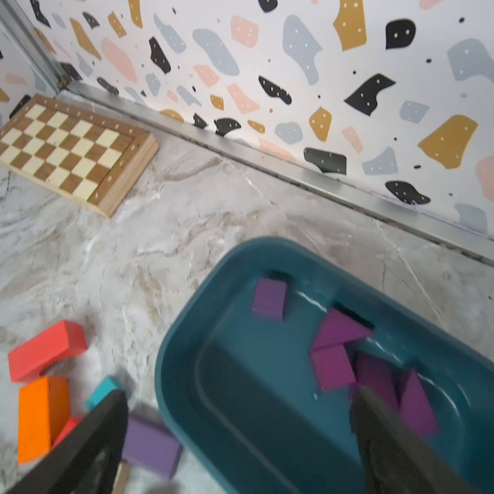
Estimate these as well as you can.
In the wrist camera image, does the pink block at pixel <330, 359> need to be moved right or left to be at the dark teal storage bin at pixel <248, 412>? left
In this photo, is the gripper on the left or the right side of the purple brick at pixel <269, 289>? left
If the robot picked up the purple brick at pixel <269, 289> and carried it over to the dark teal storage bin at pixel <248, 412>, would it move up or down in the image? down
